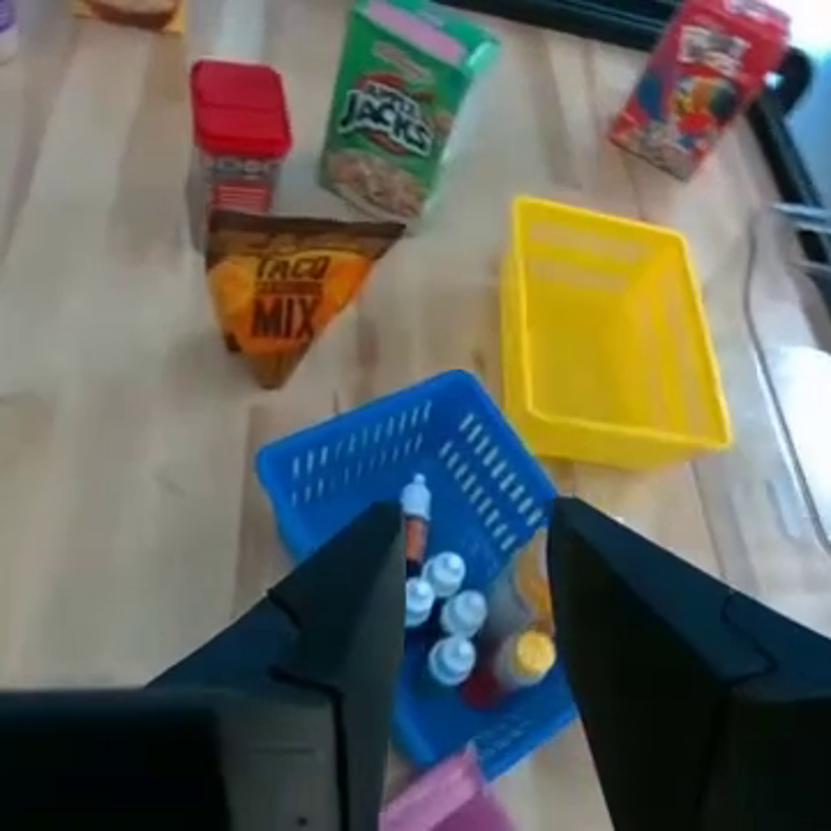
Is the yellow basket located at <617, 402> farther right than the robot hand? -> yep
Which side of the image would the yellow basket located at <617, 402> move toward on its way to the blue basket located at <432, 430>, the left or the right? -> left
